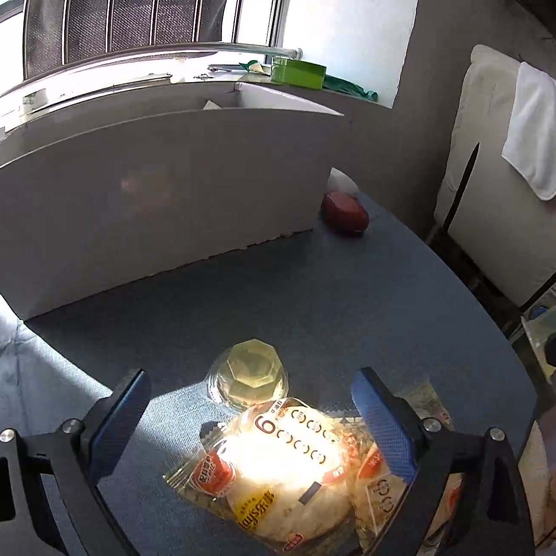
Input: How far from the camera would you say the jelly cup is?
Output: 12.2 cm
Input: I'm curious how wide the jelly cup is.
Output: 3.2 cm
